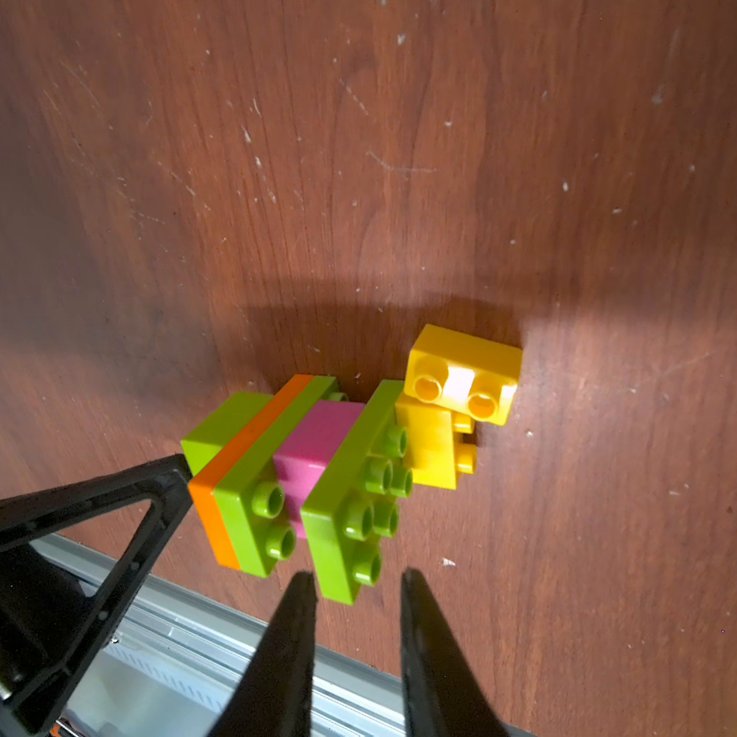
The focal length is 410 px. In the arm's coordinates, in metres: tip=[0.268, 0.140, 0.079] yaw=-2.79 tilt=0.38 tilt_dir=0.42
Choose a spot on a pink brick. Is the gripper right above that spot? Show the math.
Pink brick: pixel (309, 449)
Spot straight below the gripper: (423, 448)
Error right in the image ≈ -0.030 m
Error up in the image ≈ 0.008 m
Image right, in the arm's axes = (cos(yaw), sin(yaw)) = (cos(-2.79), sin(-2.79)) = (-0.939, -0.344)
Image up, in the arm's axes = (-sin(yaw), cos(yaw)) = (0.344, -0.939)
Move = error right · image right + error up · image up = -0.030 · (-0.939, -0.344) + 0.008 · (0.344, -0.939) = (0.031, 0.003) m
Goal = tip + move = (0.268, 0.140) + (0.031, 0.003) = (0.299, 0.143) m
Distance to move = √(0.031² + 0.003²) = 0.031 m
Lined up (within 0.02 m)? 0.031 ≥ 0.02, so no
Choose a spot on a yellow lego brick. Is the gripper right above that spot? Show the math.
Yellow lego brick: pixel (464, 370)
Spot straight below the gripper: (423, 448)
Error right in the image ≈ 0.011 m
Error up in the image ≈ 0.032 m
Image right, in the arm's axes = (cos(yaw), sin(yaw)) = (cos(-2.79), sin(-2.79)) = (-0.939, -0.344)
Image up, in the arm's axes = (-sin(yaw), cos(yaw)) = (0.344, -0.939)
Move = error right · image right + error up · image up = 0.011 · (-0.939, -0.344) + 0.032 · (0.344, -0.939) = (0.001, -0.034) m
Goal = tip + move = (0.268, 0.140) + (0.001, -0.034) = (0.269, 0.106) m
Distance to move = √(0.001² + (-0.034)²) = 0.034 m
Lined up (within 0.02 m)? 0.034 ≥ 0.02, so no
